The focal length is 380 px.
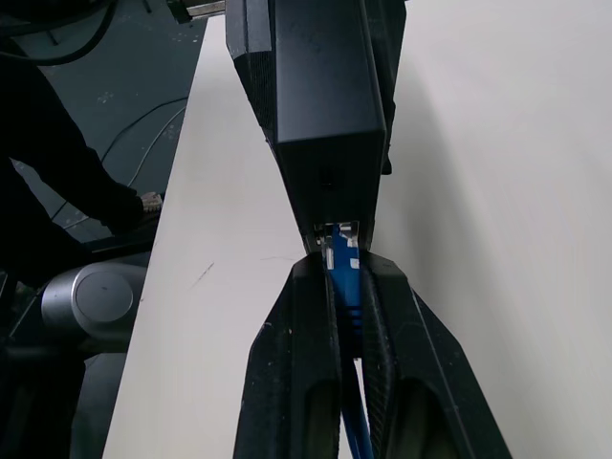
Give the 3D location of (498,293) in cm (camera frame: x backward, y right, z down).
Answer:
(-19.2, 9.9, 3.3)

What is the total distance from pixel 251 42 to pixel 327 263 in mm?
52

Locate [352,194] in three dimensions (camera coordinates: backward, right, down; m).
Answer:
(-0.078, 0.010, -0.007)

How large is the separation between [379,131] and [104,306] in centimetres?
38.9

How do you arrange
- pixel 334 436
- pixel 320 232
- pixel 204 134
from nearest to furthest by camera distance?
1. pixel 334 436
2. pixel 320 232
3. pixel 204 134

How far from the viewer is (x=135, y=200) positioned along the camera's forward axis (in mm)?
1020

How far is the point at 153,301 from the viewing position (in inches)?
8.76

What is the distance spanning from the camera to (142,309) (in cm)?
22.1

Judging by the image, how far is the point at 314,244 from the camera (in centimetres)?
9.4

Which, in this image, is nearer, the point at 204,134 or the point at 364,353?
the point at 364,353

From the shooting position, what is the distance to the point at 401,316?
6.8 cm

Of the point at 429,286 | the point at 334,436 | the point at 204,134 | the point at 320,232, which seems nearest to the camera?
the point at 334,436

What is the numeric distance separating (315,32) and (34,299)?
1.374 ft

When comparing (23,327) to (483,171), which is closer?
(483,171)

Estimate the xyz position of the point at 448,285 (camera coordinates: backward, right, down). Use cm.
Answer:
(-19.8, 7.5, 3.0)

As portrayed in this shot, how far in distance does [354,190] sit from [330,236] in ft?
0.05

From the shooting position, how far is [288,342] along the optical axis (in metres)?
0.07

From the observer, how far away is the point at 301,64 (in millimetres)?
72

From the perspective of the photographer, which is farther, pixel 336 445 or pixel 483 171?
pixel 483 171

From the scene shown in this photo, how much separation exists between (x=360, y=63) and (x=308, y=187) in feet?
0.08

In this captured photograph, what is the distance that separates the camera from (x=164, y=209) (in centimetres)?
26.0

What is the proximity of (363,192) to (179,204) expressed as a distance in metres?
0.21

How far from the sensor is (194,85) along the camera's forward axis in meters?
0.33
